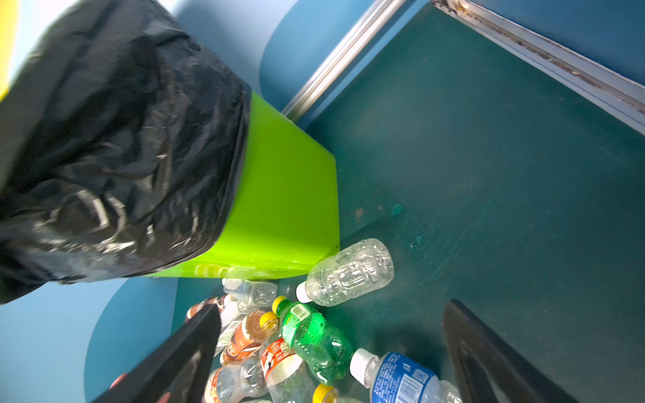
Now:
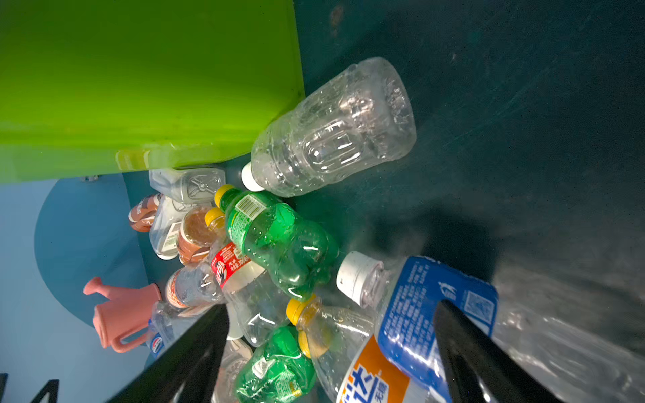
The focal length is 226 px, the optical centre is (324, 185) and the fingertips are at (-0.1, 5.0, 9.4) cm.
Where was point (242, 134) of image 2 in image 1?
[300, 265]
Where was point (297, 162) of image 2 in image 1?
[334, 282]
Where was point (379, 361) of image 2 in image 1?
out of view
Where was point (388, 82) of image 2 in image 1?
[380, 249]
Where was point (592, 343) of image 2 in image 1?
out of view
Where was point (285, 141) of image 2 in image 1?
[329, 269]
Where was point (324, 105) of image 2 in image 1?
[349, 255]
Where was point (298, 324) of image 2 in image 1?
out of view
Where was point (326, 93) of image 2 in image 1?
[350, 250]
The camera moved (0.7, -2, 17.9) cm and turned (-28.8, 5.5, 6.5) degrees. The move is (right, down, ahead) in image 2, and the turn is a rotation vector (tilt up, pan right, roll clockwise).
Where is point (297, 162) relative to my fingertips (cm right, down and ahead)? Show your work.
Same point in image 1: (334, 282)
Lens distortion: small
Corrected for the turn = (334, 282) rotated by (28.8, -5.5, -6.5) degrees = (316, 163)
Shift in x = 316 − 297 = 19 px
Pixels from centre = 316 − 324 = -8 px
Depth = (focal length × move right − pixels from centre × move ahead) / shift = (226 × 0.7 − (-8) × 17.9) / 19 = (158.2 − (-143.2)) / 19 = 301.4 / 19 = 15.9 cm
Right of the camera = (x − centre x) × depth / focal length = (297 − 324) × 15.9 / 226 = -1.9 cm
Down from the camera = (y − centre y) × depth / focal length = (162 − 185) × 15.9 / 226 = -1.6 cm
From the fingertips = (right, down, depth) − fingertips = (-1.9, -1.6, 15.9) − (-0.1, 5.0, 9.4) = (-1.8, -6.6, 6.5) cm
Between the fingers? no
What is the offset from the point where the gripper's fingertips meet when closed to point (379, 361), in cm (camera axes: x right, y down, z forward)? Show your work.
Same point in image 1: out of view, so can't triangulate
Depth ≈ 15.2 cm
Right of the camera ≈ 3.7 cm
Down from the camera ≈ 11.2 cm
From the fingertips = (right, down, depth) − fingertips = (3.7, 11.2, 15.2) − (-0.1, 5.0, 9.4) = (3.8, 6.2, 5.8) cm
Between the fingers? no
